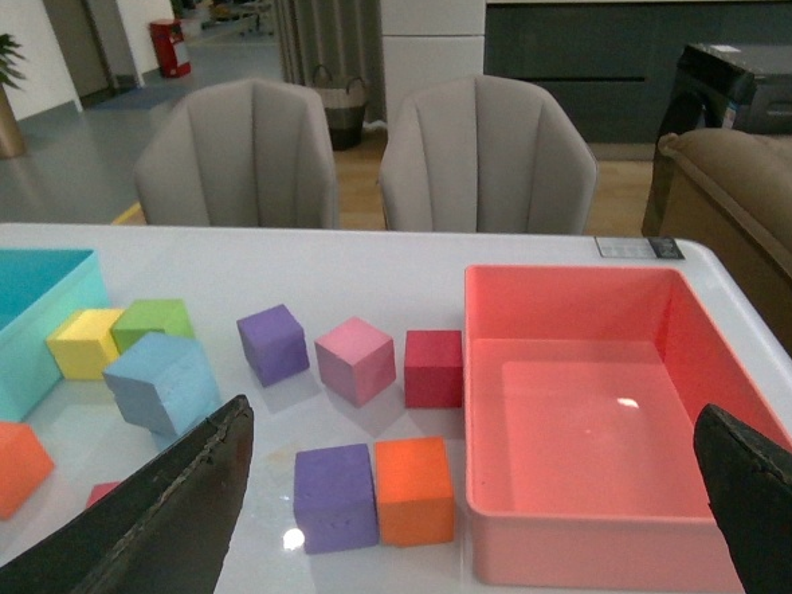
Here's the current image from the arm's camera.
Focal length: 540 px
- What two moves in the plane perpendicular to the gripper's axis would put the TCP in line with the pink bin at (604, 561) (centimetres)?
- Right: 11.7 centimetres and down: 28.4 centimetres
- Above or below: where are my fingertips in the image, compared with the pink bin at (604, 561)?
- Above
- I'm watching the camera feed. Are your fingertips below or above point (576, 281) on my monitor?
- Below
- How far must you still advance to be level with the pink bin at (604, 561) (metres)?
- 0.160 metres
